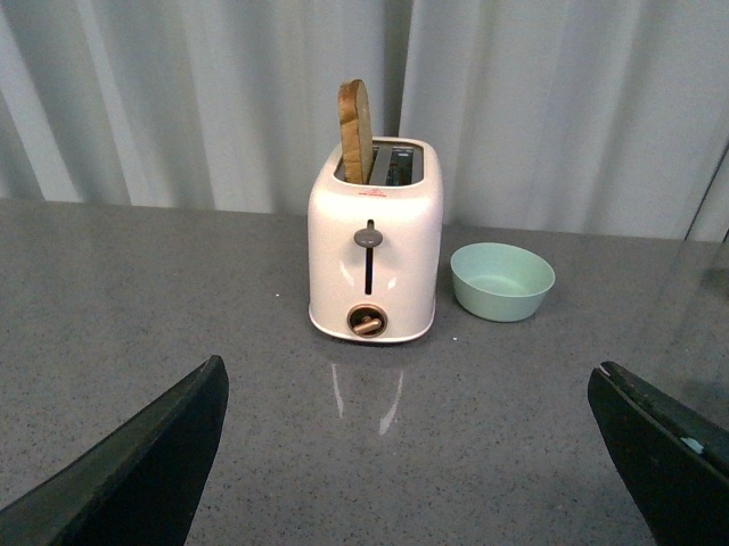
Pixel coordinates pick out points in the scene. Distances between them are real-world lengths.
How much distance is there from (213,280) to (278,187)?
23.0 centimetres

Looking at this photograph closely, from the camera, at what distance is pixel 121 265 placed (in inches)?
24.22

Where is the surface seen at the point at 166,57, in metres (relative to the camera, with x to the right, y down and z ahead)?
(-0.284, -0.320, 0.649)

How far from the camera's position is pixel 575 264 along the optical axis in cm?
64.7

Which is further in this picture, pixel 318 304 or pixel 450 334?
pixel 450 334

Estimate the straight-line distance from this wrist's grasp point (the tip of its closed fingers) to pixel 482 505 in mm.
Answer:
279

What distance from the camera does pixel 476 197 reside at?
720mm

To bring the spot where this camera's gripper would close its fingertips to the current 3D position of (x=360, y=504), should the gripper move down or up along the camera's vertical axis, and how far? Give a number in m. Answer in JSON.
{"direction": "down", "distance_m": 0.142}

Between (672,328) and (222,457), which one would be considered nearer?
(222,457)

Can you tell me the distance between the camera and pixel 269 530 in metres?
0.310

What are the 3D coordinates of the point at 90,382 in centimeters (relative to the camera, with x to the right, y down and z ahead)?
(-25.9, 9.8, 42.7)

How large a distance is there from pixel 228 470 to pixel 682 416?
0.338 meters

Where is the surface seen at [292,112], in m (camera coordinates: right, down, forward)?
(-0.108, -0.252, 0.681)

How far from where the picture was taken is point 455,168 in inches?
27.54

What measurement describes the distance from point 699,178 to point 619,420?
74.1cm

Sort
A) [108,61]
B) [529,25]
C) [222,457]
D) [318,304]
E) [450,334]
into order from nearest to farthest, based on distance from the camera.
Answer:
[222,457] → [318,304] → [450,334] → [529,25] → [108,61]

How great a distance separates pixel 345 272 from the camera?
16.57 inches

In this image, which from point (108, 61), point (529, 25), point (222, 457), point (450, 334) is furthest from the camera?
point (108, 61)

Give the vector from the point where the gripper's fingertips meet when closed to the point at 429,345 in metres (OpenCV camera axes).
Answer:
(0.061, 0.049, 0.382)

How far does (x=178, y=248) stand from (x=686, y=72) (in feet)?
2.394

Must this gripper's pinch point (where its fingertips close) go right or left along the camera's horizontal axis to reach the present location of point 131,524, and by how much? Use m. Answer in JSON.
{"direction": "left", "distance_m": 0.044}

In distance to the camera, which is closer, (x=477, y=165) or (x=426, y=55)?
(x=426, y=55)

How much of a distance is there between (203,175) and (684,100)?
2.351 ft

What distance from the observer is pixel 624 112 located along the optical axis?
0.623 m

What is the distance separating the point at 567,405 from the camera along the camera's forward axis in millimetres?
413

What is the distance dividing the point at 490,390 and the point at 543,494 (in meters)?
0.108

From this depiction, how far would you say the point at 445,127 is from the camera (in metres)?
0.661
